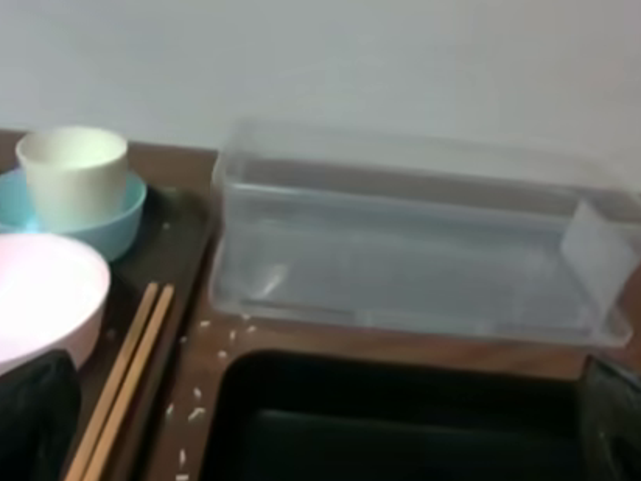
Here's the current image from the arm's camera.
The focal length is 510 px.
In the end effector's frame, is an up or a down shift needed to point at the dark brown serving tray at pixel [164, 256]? down
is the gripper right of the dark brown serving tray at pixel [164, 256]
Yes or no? Yes
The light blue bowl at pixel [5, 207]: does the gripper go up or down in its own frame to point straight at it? down
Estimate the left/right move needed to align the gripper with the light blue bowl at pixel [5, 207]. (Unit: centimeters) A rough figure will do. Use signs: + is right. -24
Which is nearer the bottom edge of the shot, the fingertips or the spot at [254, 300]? The fingertips
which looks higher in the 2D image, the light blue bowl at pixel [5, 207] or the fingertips The light blue bowl at pixel [5, 207]
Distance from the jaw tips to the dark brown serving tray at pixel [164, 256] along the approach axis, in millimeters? 285
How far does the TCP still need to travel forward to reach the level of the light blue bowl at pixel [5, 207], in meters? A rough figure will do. 0.28
